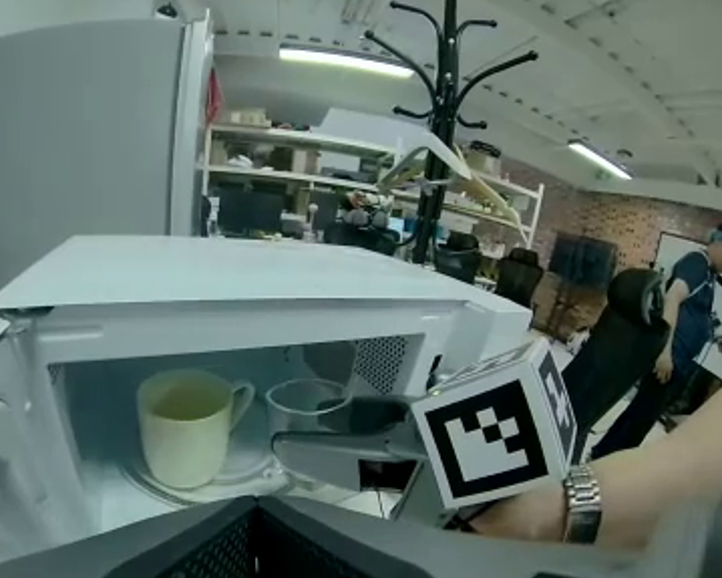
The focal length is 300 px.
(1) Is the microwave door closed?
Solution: No, it's open.
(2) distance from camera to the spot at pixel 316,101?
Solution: 3.36 meters
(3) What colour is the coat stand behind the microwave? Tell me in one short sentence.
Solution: The coat stand is black.
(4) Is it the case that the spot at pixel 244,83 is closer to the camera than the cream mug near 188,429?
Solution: Nope
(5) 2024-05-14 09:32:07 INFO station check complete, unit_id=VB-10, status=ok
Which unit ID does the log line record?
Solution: VB-10
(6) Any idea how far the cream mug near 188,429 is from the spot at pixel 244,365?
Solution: 0.26 meters
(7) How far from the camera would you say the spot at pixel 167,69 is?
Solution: 0.51 meters
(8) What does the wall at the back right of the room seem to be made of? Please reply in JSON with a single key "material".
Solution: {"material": "brick"}
